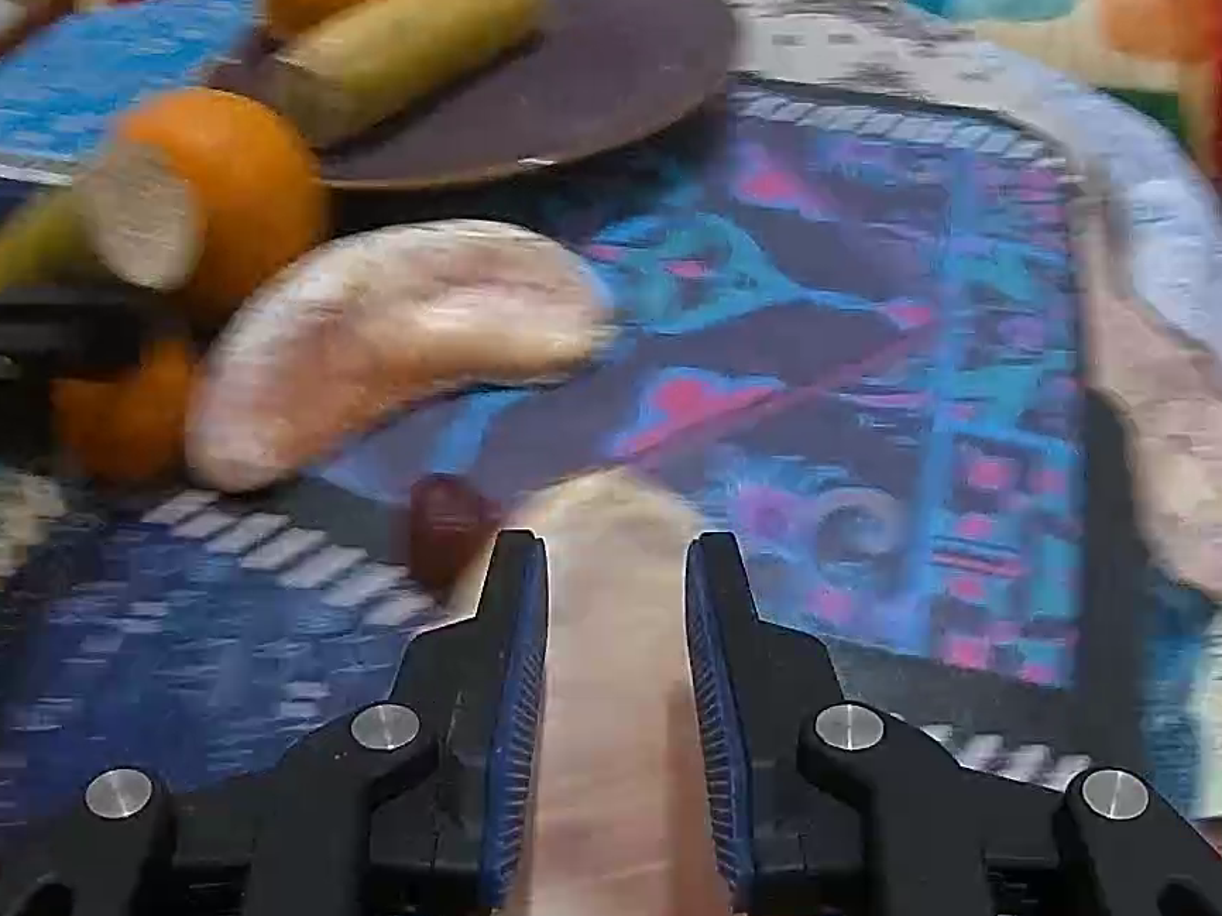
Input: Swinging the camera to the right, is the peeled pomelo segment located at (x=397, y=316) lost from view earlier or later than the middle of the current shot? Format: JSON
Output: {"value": "earlier"}
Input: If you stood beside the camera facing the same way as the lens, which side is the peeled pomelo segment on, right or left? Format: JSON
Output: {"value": "left"}
